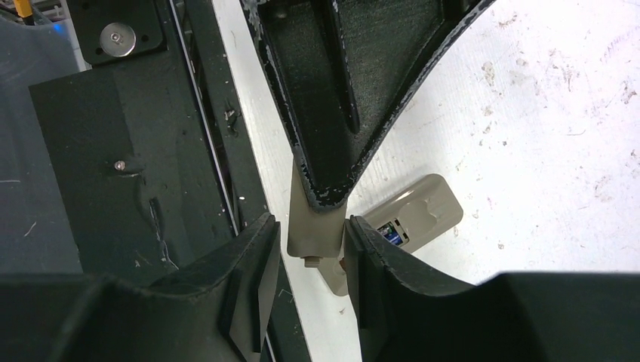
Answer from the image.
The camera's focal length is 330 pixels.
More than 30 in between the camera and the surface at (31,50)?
No
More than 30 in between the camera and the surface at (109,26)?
No
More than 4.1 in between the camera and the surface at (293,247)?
Yes
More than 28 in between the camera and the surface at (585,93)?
No
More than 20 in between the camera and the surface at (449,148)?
No
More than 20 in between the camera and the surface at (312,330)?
No
